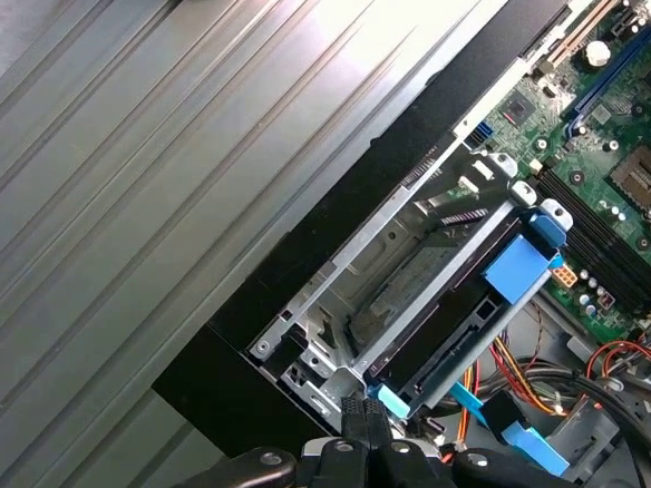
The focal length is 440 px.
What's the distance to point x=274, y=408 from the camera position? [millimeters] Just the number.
178
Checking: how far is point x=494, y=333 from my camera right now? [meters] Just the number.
0.204
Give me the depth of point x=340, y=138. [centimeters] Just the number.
35.6
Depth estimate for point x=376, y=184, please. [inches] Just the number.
7.1
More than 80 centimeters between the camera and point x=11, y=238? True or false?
False.
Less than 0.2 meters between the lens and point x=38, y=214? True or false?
False.
